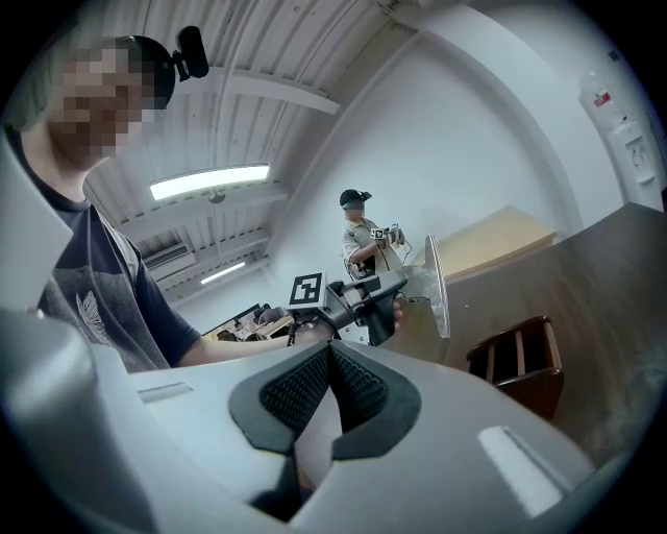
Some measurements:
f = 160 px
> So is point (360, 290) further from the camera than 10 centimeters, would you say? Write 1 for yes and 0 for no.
1
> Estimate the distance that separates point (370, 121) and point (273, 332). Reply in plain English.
Best guess: 307 centimeters.
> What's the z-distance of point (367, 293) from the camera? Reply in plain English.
Close to 22 centimeters.
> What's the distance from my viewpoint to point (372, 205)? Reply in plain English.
That's 183 centimeters.
